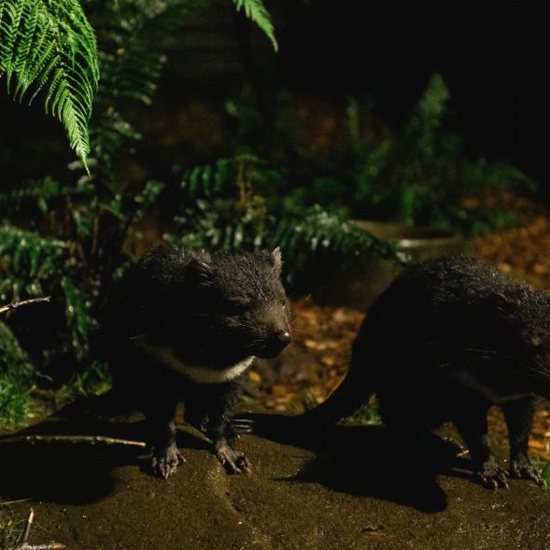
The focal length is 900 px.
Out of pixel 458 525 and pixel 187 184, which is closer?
pixel 458 525

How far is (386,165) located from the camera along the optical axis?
8.06 metres

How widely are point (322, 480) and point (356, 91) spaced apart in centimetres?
741

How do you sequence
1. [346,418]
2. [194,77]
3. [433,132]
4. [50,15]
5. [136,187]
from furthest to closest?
1. [194,77]
2. [433,132]
3. [136,187]
4. [346,418]
5. [50,15]

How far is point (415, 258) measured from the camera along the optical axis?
21.5 ft

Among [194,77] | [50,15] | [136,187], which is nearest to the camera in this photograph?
[50,15]

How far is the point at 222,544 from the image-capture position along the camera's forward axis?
339 cm

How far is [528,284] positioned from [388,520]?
3.87 feet

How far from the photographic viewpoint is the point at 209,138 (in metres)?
9.23

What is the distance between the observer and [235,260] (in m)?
3.75

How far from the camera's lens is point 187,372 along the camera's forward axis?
3.76 metres

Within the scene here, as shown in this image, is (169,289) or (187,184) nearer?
(169,289)

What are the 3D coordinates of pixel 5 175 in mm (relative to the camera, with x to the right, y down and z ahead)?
(-2224, -824, 7435)

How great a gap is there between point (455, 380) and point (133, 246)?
2.46 metres

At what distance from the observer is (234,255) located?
12.6 ft

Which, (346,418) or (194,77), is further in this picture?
(194,77)

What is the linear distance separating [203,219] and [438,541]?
8.36 feet

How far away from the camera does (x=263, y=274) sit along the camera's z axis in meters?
3.70

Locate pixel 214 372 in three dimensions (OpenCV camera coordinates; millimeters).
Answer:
(-253, 404, 3772)

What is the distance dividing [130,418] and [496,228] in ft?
14.9

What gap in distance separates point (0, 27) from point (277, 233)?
244 centimetres

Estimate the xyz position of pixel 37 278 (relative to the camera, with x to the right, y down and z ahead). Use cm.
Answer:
(-135, 2, 515)

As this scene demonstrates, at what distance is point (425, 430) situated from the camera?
4.15m
